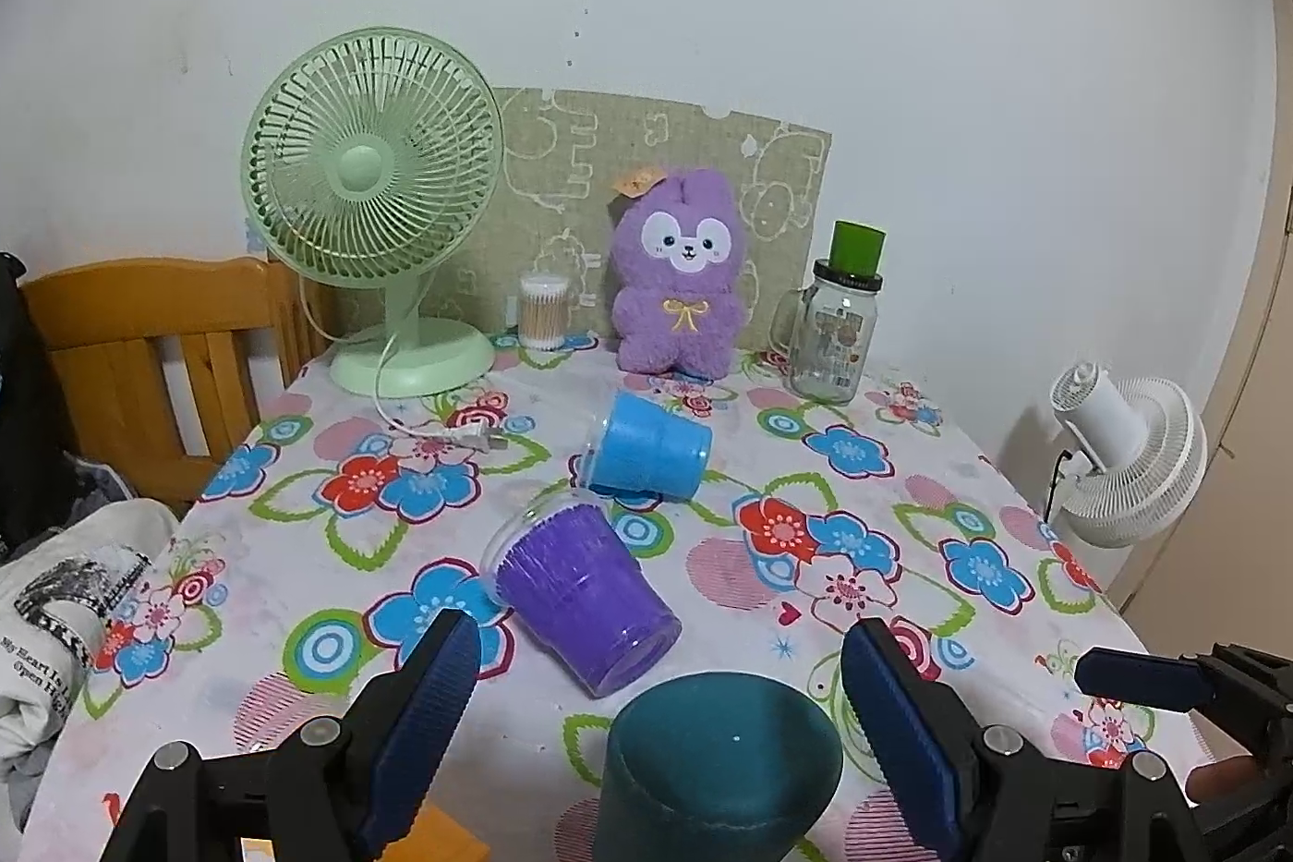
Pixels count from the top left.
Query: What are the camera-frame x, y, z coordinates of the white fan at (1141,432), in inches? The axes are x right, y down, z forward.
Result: 27.8, -1.9, 23.8
